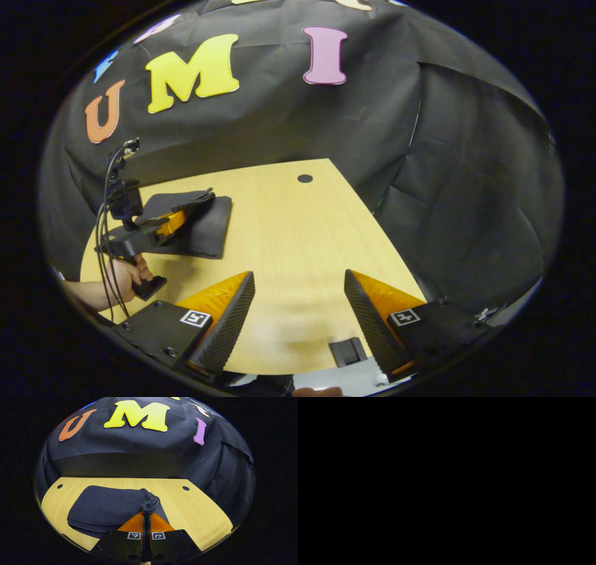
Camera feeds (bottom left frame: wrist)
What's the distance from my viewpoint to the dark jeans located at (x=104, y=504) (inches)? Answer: Roughly 7.1 inches from the viewpoint.
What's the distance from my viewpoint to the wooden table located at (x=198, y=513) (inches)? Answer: Roughly 8.7 inches from the viewpoint.
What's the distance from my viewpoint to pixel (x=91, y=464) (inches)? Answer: Roughly 11.7 inches from the viewpoint.
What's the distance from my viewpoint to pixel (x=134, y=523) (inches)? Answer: Roughly 3.8 inches from the viewpoint.
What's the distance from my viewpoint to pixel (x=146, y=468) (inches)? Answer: Roughly 15.6 inches from the viewpoint.
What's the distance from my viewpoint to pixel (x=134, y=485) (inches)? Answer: Roughly 13.5 inches from the viewpoint.
